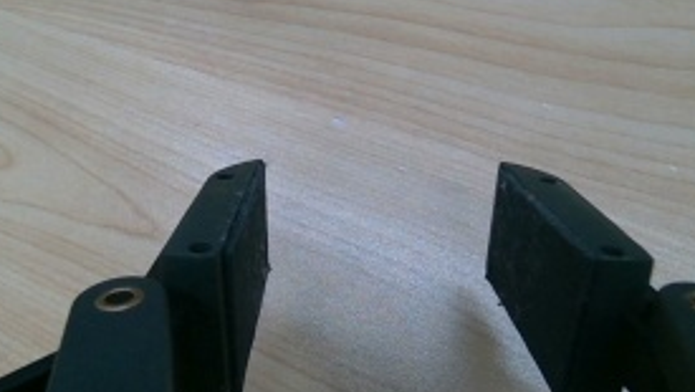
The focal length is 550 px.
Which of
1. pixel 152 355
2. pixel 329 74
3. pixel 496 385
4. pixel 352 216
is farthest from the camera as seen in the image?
pixel 329 74

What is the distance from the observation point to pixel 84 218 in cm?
13.1

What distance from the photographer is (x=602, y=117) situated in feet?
0.469

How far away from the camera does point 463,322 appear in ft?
0.377

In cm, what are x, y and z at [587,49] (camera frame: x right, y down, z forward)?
(6.8, -4.2, 15.6)

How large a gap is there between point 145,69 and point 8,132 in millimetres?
40

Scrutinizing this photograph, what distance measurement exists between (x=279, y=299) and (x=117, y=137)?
0.214ft

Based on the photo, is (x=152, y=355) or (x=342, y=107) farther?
(x=342, y=107)

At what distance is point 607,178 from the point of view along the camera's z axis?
133 millimetres

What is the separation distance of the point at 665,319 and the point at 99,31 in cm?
16.7

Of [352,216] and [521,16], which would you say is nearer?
[352,216]

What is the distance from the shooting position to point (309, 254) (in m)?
0.124

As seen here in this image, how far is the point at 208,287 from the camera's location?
0.227 ft

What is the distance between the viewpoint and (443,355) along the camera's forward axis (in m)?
0.112

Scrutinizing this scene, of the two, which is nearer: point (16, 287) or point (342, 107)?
point (16, 287)

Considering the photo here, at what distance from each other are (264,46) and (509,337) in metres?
0.105

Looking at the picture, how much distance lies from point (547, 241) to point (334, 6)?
11.5cm

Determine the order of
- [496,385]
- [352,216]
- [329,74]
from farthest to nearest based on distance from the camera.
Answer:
[329,74], [352,216], [496,385]

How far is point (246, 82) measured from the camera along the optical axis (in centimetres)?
15.4

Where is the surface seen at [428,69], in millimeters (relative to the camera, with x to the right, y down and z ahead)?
(23, -35, 154)

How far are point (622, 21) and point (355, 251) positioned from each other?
0.108m

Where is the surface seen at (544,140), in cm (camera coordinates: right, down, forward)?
(5.0, -1.4, 14.0)

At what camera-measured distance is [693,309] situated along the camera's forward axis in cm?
6.5
